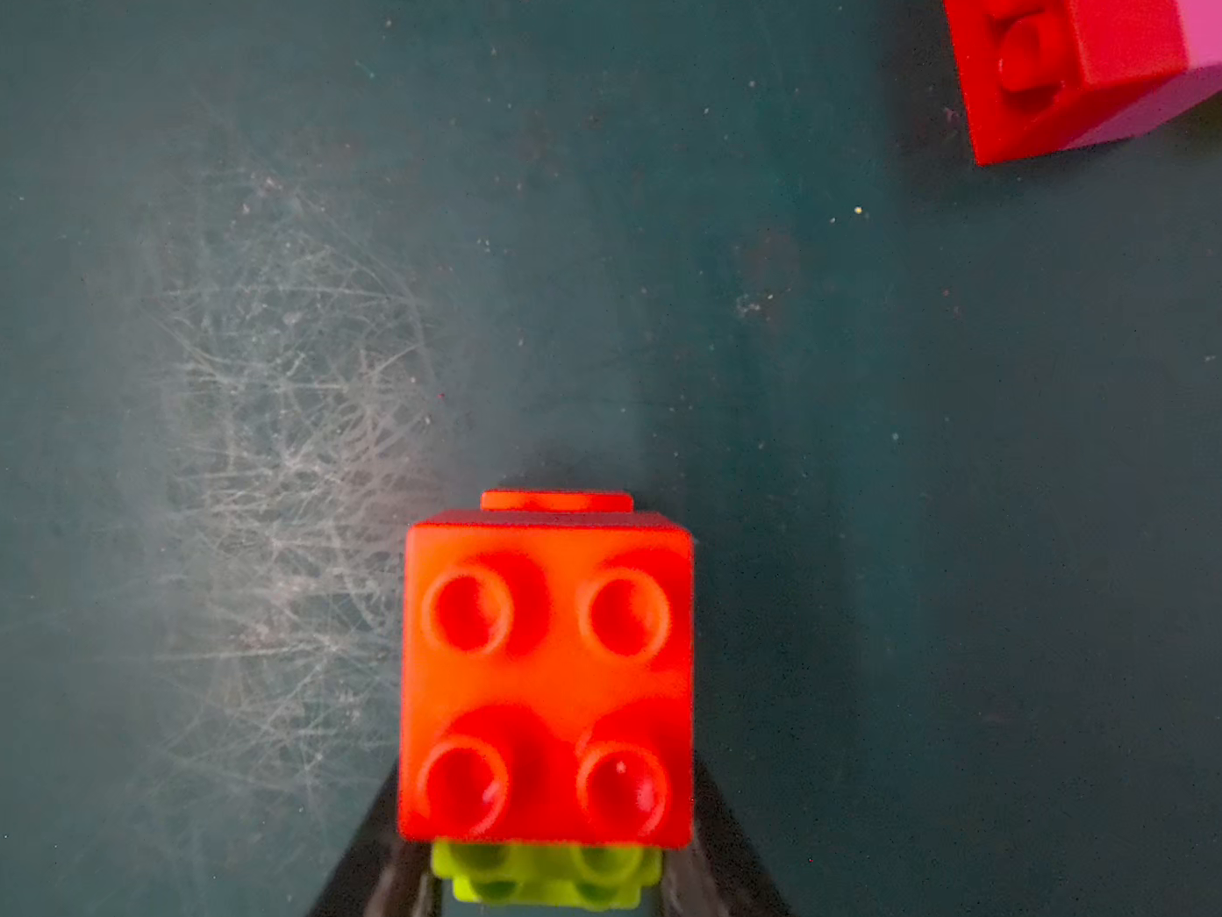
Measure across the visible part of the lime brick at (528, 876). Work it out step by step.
Actual span ~ 2.8 cm
Opposite edges: (437, 875), (660, 879)
Span in pixels = sqrt((660 - 437)**2 + (879 - 875)**2) = 223 px
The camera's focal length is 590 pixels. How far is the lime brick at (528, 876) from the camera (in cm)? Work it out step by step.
Distance = focal length * actual span / span in pixels = 590 * 2.8 / 223 = 7.4 cm
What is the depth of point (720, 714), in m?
0.139
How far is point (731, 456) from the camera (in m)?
0.141
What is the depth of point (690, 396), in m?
0.143
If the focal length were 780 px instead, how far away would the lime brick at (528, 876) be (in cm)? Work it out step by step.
Distance = focal length * actual span / span in pixels = 780 * 2.8 / 223 = 9.8 cm
